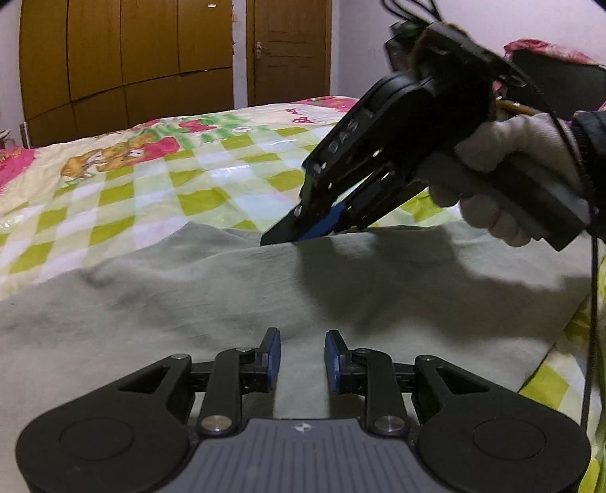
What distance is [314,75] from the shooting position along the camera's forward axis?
8.970 ft

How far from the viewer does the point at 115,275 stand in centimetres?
16.6

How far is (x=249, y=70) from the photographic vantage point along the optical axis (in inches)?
95.25

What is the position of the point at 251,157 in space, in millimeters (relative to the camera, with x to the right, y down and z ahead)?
(-79, -138, 437)

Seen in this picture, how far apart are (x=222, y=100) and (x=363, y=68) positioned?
142.6 cm

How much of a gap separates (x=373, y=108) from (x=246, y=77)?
284.2 centimetres

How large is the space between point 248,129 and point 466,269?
0.502m

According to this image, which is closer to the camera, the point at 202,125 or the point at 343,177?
the point at 343,177

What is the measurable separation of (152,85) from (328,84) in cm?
189.8

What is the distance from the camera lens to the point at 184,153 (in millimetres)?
475

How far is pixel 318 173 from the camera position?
16.7 cm

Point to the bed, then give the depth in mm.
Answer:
[206, 178], 365 mm

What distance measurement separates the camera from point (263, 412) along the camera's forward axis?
115 mm

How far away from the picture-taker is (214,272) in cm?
17.1

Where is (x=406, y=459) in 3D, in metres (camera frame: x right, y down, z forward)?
(0.021, 0.042, 0.044)

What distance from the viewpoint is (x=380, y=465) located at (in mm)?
43

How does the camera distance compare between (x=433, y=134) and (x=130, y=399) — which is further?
(x=433, y=134)

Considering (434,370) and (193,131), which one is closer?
(434,370)
